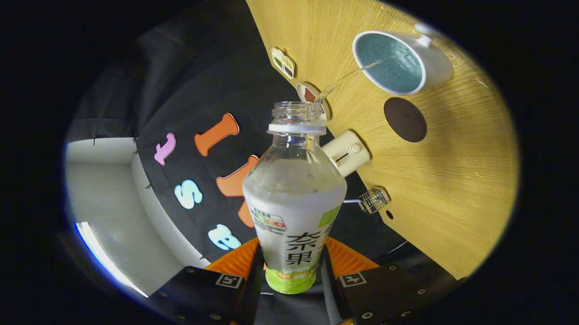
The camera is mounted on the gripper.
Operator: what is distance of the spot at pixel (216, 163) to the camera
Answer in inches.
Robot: 30.9 inches
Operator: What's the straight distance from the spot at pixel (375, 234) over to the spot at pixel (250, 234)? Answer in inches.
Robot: 28.3 inches
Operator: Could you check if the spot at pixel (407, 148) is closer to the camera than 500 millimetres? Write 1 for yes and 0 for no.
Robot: 1
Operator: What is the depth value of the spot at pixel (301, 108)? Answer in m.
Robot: 0.079 metres
